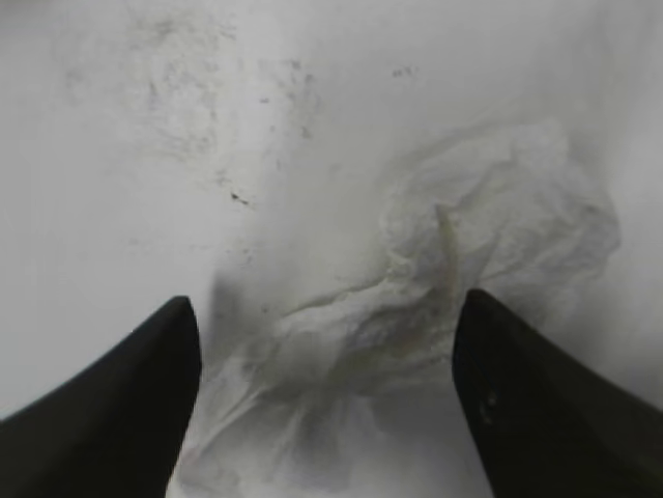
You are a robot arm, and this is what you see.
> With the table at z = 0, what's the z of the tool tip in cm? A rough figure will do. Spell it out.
Two centimetres.
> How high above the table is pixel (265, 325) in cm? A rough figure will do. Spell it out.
Zero centimetres.
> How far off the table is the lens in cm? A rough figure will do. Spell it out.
Thirteen centimetres.
